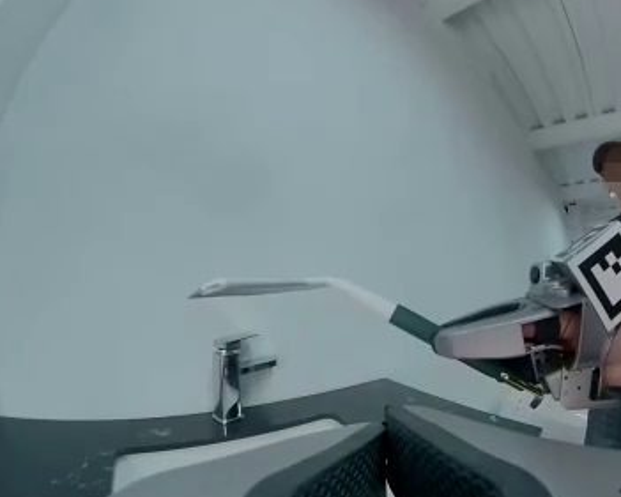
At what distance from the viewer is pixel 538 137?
1.746 metres

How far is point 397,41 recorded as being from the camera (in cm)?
91.9

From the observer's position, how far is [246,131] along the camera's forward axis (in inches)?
24.03

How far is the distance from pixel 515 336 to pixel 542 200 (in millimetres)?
2642

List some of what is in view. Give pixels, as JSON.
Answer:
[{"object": "squeegee", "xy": [282, 287]}]

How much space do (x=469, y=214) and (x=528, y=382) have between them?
3.557ft

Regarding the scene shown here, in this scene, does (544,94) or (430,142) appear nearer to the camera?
(430,142)

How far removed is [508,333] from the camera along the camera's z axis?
162 mm

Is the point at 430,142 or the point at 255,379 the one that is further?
the point at 430,142

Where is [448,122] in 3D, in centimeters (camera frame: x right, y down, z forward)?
(58.6, -58.8, 105.0)

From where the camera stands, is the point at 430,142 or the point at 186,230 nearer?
the point at 186,230

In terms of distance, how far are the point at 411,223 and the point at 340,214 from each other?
294 millimetres

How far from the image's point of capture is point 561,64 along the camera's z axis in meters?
1.152

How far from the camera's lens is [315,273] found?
67.3 centimetres

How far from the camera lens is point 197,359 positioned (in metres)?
0.519

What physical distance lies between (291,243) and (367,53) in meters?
0.722

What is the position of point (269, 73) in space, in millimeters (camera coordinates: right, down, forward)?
(-120, -441, 644)

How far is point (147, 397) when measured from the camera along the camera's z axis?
462mm
